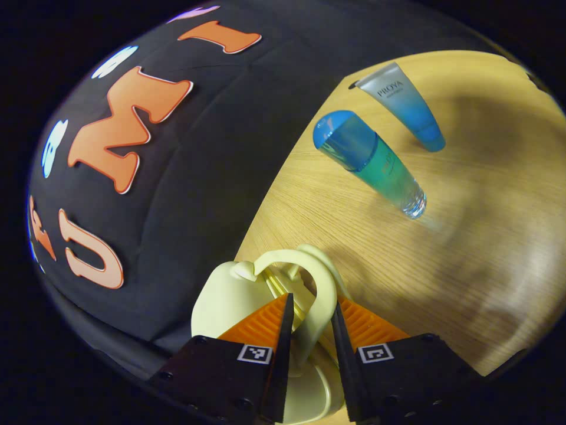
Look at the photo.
Along the camera's viewing axis, the point at x=373, y=328 is 7.8 centimeters out.
Of the point at x=148, y=189 and the point at x=272, y=149, the one in front from the camera's view is the point at x=148, y=189.
In camera coordinates, the point at x=153, y=179 has a depth of 42.4 centimeters.
The Euclidean distance from the point at x=277, y=230 to the point at x=148, y=189 measures 38.4 centimeters.
The scene depth at the point at x=277, y=230 is 45.5 centimeters.
The point at x=290, y=242 lies at roughly 38.7 centimeters from the camera.
From the point at x=373, y=328 to the point at x=290, y=242 it is 31.1 centimeters.
